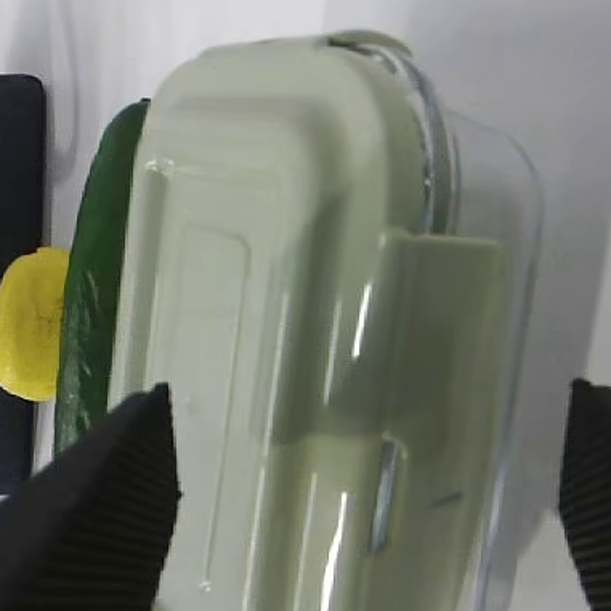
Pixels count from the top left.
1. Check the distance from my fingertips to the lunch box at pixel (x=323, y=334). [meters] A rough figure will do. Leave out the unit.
0.02
